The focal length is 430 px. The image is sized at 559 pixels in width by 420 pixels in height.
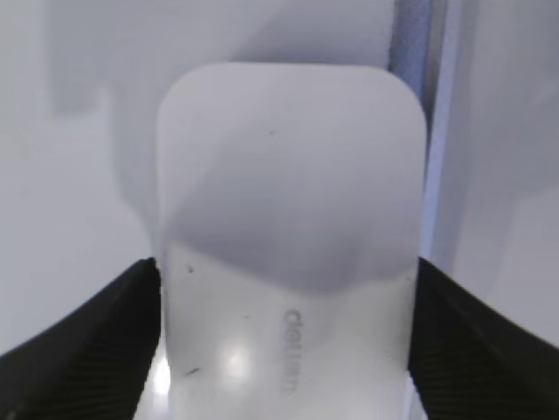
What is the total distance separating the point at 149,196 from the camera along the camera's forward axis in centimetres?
13.0

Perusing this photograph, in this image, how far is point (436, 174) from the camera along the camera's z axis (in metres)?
0.137

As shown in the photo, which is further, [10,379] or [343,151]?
[343,151]

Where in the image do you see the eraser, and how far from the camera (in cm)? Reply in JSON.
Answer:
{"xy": [288, 201], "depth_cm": 10.2}

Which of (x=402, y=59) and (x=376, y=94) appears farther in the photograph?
(x=402, y=59)

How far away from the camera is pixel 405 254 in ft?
0.349

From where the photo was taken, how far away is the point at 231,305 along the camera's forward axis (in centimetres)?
10.4

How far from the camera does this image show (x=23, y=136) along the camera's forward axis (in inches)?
4.84

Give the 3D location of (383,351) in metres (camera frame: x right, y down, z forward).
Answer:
(0.026, 0.040, 0.110)

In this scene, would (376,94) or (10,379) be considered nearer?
(10,379)

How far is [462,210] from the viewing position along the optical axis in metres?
0.143

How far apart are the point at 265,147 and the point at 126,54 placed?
51mm

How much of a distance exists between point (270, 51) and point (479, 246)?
3.75 inches

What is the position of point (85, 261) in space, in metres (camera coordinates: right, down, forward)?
(-0.061, 0.021, 0.134)

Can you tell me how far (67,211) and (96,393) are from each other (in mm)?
66

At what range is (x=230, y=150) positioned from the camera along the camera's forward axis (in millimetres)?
100

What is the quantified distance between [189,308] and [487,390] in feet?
0.214

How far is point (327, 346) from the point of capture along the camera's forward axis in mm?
109
